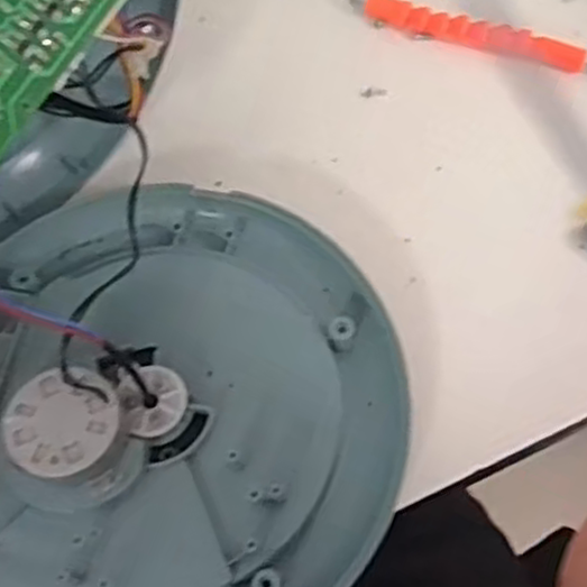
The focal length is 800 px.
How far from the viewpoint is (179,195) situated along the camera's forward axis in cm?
45.1

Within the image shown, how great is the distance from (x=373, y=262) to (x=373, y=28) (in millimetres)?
159

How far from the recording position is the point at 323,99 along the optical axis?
48.5 centimetres

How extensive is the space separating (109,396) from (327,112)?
0.22 meters

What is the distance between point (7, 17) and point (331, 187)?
0.20m

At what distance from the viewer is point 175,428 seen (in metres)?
0.38

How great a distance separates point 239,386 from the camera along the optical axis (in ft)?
1.30

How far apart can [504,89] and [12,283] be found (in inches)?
11.78

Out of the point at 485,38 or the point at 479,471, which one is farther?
the point at 485,38

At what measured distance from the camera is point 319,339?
40.5cm

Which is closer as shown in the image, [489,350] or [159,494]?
[159,494]

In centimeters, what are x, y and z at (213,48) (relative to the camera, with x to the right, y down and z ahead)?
(-4.8, -15.2, 49.9)

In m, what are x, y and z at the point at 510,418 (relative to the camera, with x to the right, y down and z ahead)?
(0.111, 0.063, 0.402)

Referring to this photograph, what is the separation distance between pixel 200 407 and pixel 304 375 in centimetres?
5.3

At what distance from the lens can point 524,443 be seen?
40.1 cm

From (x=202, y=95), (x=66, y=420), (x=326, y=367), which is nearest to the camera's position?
(x=66, y=420)

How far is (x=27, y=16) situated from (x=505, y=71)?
284mm

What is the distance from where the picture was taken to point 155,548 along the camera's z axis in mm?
362

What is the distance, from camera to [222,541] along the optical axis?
0.36 meters

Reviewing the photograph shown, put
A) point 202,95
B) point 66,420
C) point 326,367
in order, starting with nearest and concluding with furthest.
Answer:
point 66,420, point 326,367, point 202,95

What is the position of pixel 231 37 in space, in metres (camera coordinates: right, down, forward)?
(-0.038, -0.160, 0.501)

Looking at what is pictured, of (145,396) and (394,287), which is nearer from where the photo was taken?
(145,396)

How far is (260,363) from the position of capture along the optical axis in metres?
0.40
